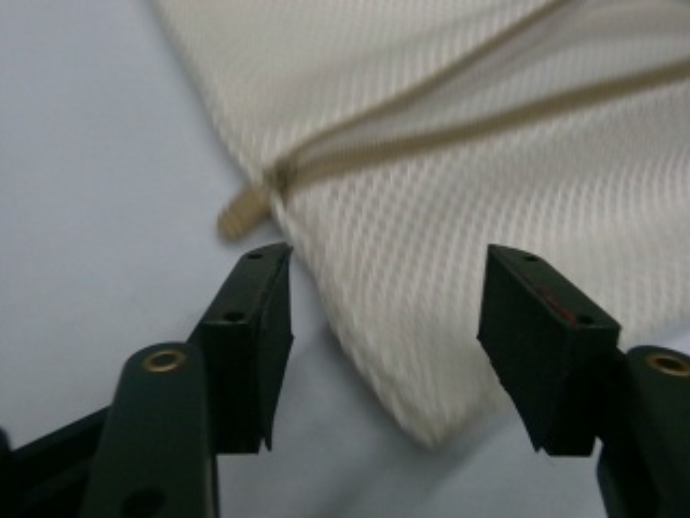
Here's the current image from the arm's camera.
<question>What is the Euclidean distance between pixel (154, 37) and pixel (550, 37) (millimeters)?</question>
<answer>Approx. 174 mm</answer>
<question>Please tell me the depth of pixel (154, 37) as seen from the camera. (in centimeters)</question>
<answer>Approx. 19.5 cm</answer>
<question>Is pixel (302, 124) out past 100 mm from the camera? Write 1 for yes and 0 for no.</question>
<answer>1</answer>
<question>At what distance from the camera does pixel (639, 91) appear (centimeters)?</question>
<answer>Approx. 20.1 cm</answer>
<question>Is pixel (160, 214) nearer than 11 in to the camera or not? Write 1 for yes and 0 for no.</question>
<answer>1</answer>
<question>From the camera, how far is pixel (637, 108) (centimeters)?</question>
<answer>Approx. 19.8 cm</answer>
